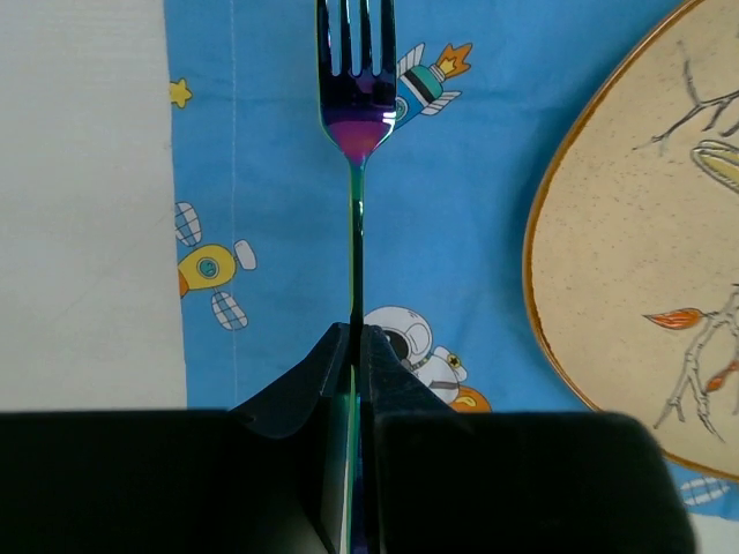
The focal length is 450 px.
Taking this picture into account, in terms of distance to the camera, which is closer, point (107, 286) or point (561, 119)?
point (561, 119)

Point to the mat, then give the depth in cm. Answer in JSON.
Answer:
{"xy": [462, 231], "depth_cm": 20.0}

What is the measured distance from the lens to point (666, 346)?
0.630ft

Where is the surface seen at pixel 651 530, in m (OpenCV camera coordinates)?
(0.018, 0.016, 0.028)

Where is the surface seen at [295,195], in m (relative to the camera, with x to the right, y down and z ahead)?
(-0.035, -0.040, 0.206)

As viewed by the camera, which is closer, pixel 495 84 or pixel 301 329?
pixel 495 84

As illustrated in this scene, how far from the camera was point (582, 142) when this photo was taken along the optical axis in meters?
0.164

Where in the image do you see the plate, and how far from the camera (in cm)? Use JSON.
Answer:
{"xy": [624, 254], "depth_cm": 18.3}

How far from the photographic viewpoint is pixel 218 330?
0.762 feet

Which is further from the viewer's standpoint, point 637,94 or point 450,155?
point 450,155

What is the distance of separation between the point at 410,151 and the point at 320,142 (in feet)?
0.130

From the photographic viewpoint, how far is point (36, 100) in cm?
21.2

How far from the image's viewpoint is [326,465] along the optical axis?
77mm

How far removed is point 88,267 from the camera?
233 mm

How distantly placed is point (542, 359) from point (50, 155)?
0.843 feet

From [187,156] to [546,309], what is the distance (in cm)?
17.3

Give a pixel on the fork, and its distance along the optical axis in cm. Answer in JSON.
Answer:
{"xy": [357, 127], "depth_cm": 13.4}

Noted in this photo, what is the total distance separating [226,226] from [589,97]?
16.7 cm

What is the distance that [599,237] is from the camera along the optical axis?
182 mm

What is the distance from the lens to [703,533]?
22.6 cm
